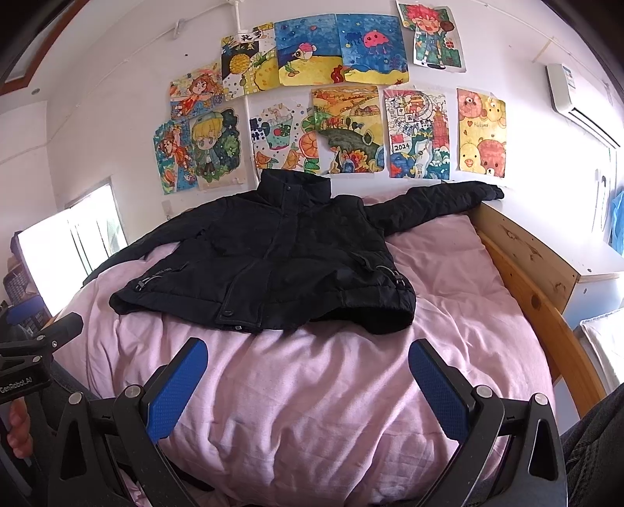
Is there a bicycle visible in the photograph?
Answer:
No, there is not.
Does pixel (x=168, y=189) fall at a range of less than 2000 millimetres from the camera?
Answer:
Yes
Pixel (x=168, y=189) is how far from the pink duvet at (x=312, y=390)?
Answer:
The pink duvet at (x=312, y=390) and pixel (x=168, y=189) are 1183 millimetres apart.
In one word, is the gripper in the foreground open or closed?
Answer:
Open
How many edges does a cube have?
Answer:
Twelve edges
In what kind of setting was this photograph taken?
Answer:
A bedroom
